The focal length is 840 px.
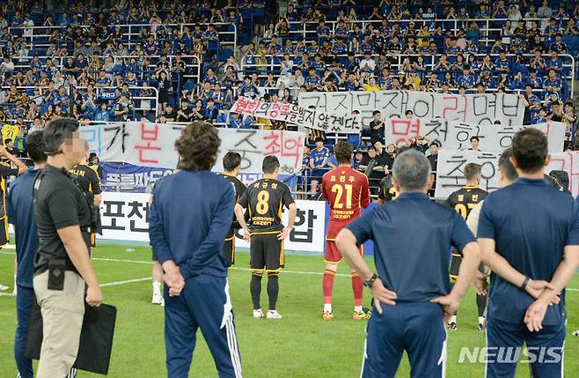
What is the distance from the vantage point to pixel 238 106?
22.5m

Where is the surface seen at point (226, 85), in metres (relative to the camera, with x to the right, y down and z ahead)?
(-1.95, -3.20, 26.08)

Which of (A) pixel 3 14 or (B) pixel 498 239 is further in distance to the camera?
(A) pixel 3 14

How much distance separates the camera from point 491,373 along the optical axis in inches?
205

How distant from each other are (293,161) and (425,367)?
15.8m

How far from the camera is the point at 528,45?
2488cm

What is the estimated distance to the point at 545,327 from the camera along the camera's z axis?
5.05 m

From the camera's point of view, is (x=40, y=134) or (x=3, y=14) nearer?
(x=40, y=134)

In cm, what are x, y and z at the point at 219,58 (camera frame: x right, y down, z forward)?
(-244, -454, 2928)

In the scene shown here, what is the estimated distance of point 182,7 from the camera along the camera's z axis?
3222 centimetres

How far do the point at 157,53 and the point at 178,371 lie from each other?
82.3 feet

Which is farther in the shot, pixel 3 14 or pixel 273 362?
pixel 3 14

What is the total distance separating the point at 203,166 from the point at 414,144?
1492cm

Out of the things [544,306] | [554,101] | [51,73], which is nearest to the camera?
[544,306]

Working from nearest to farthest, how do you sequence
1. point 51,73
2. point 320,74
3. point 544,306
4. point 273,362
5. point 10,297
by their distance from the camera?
point 544,306
point 273,362
point 10,297
point 320,74
point 51,73

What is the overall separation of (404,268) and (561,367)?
1.18 m

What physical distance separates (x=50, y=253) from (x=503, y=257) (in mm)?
2825

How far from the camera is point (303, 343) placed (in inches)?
370

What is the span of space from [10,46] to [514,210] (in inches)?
1186

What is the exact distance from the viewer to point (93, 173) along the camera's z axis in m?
11.6

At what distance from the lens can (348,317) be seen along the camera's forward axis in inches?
438

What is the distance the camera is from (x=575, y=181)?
1855cm

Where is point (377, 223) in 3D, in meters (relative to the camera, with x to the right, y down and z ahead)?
(0.51, 0.20, 4.93)
